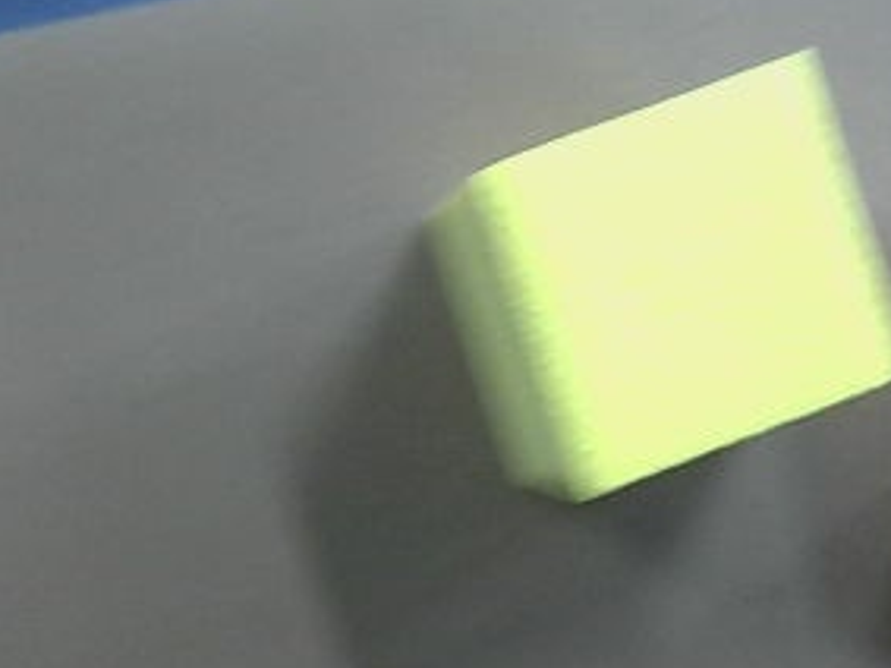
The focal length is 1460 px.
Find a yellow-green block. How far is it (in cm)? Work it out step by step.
Position in the image: (669, 285)
Endpoints: (610, 120), (727, 443)
Span in pixels = √((727 - 610)² + (443 - 120)²) = 344 px
Actual span ≈ 5.9 cm
Distance from the camera = focal length · actual span / span in pixels = 1460 · 5.9 / 344 = 25.0 cm
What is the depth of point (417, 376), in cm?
31.0
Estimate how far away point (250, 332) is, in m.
0.306
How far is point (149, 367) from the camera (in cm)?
30.4
